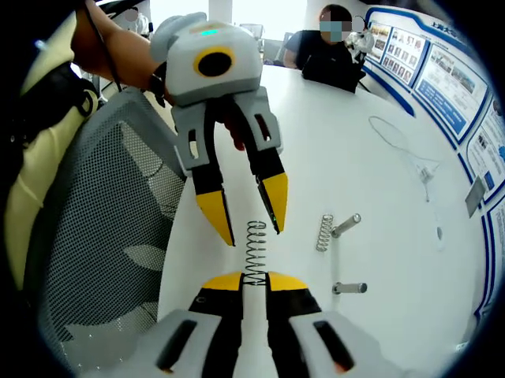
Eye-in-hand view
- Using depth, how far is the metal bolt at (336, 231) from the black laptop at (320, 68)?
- Roughly 0.576m.
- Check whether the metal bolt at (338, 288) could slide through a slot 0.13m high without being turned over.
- yes
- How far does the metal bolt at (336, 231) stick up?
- It stands 0.058m high.
